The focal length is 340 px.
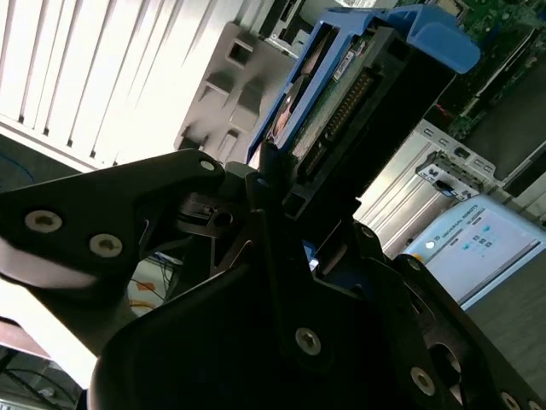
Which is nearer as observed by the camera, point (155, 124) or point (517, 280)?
point (155, 124)

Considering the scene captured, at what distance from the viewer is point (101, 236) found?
0.237ft

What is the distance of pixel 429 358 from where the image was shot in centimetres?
7.8

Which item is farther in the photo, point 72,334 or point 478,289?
point 478,289

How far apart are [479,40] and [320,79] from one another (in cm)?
43.5

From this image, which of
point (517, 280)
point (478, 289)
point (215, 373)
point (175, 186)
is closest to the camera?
point (215, 373)

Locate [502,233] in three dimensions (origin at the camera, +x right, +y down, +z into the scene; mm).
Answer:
(419, 56, 610)

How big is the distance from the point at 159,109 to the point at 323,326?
53.0 centimetres

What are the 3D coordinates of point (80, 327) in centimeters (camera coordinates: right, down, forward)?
(-3.7, 2.4, 6.5)

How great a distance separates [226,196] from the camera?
0.374 feet

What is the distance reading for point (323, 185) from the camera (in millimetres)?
123

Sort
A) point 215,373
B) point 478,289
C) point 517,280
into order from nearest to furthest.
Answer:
point 215,373
point 478,289
point 517,280

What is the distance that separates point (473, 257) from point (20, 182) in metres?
1.783

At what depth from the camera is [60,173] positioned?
150.3 centimetres

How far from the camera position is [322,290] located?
8.9 centimetres

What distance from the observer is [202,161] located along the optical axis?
4.43 inches

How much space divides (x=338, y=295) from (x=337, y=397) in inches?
1.15

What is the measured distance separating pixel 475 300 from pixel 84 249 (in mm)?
819

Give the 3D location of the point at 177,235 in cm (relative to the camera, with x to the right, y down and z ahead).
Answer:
(-3.0, 1.0, 10.7)

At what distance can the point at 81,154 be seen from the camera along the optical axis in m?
0.579

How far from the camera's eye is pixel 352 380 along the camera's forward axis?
0.070 metres

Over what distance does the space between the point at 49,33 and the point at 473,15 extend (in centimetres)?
58.8

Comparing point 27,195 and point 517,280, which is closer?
point 27,195
